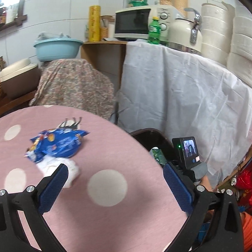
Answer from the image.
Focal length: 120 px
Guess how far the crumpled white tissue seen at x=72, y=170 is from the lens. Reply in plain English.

The crumpled white tissue seen at x=72, y=170 sits 176 mm from the camera.

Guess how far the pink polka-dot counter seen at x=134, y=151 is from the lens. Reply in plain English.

The pink polka-dot counter seen at x=134, y=151 sits 252 mm from the camera.

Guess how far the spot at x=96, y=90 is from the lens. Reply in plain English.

The spot at x=96, y=90 sits 782 mm from the camera.

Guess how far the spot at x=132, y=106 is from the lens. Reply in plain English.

The spot at x=132, y=106 sits 656 mm from the camera.

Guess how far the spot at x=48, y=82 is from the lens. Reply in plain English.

The spot at x=48, y=82 sits 512 mm from the camera.

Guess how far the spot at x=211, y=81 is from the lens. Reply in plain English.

The spot at x=211, y=81 sits 336 mm from the camera.

